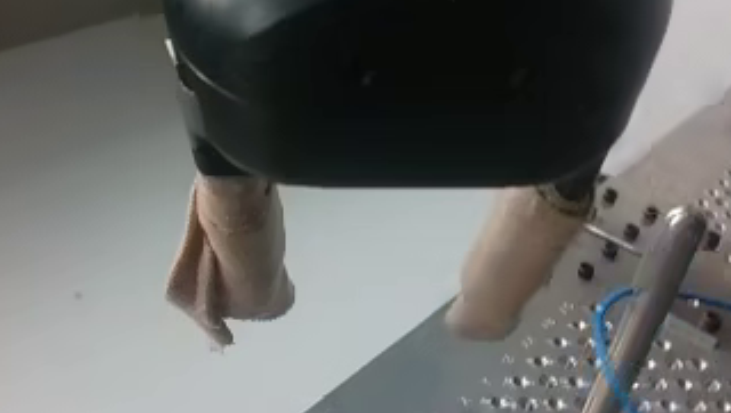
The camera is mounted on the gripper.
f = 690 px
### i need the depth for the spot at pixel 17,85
Approx. 2.06m.

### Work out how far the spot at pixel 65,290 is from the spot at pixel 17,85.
Approx. 0.99m.

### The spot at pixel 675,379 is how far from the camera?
Approx. 0.36m.

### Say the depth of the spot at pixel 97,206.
Approx. 1.60m.

